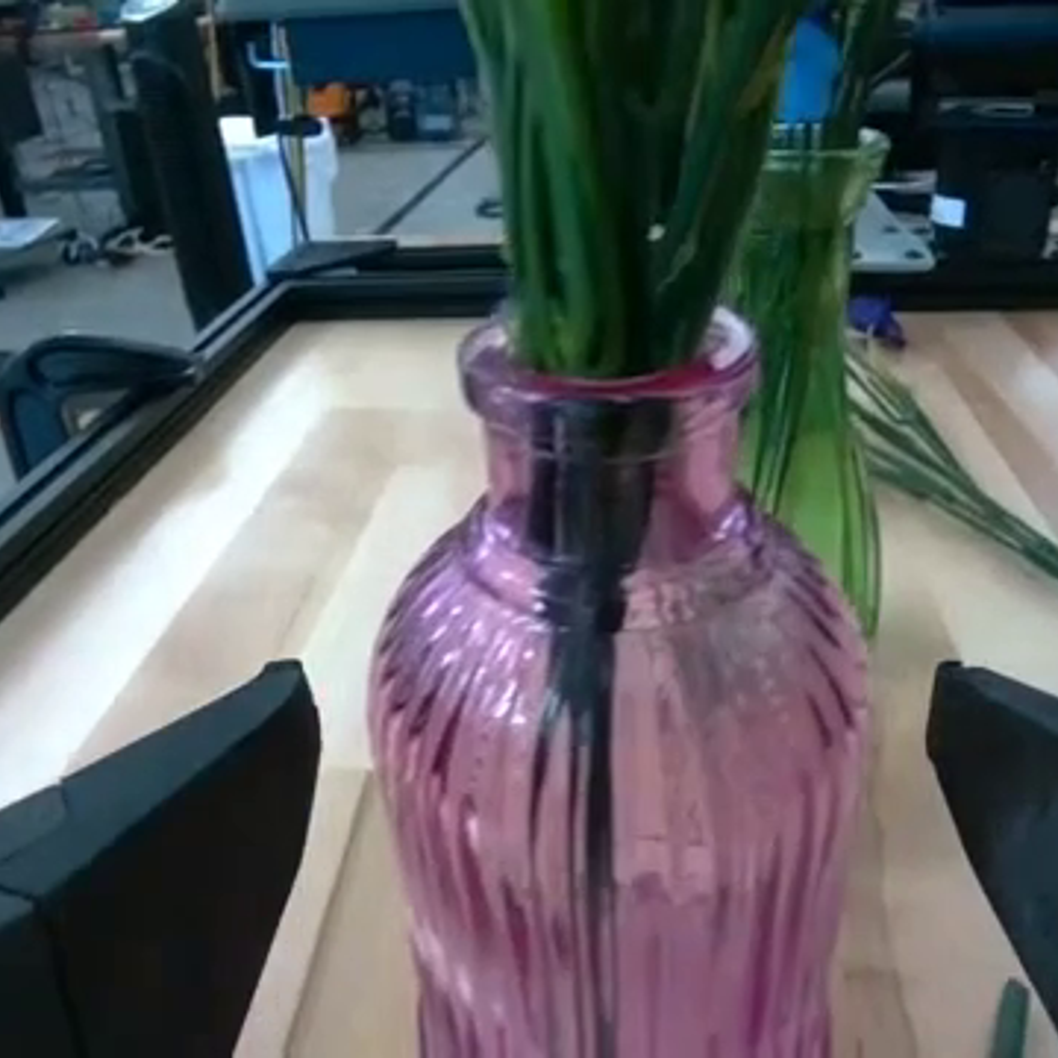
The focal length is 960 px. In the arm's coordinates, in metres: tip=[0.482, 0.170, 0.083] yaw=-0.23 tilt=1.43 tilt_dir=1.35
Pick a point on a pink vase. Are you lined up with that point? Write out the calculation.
Pink vase: at (612, 739)
Going straight down, the gripper lands at: (633, 703)
Error right in the image: about -0.003 m
Error up in the image: about -0.013 m
Image right, in the arm's axes = (cos(yaw), sin(yaw)) = (cos(-0.23), sin(-0.23)) = (0.974, -0.228)
Image up, in the arm's axes = (-sin(yaw), cos(yaw)) = (0.228, 0.974)
Move = error right * image right + error up * image up = -0.003 * (0.974, -0.228) + (-0.013) * (0.228, 0.974) = (-0.006, -0.012) m
Target = tip + move = (0.482, 0.170) + (-0.006, -0.012) = (0.476, 0.158) m
Length of the move = sqrt((-0.006)^2 + (-0.012)^2) = 0.013 m
Lined up (within 0.02 m)? 0.013 < 0.02, so yes
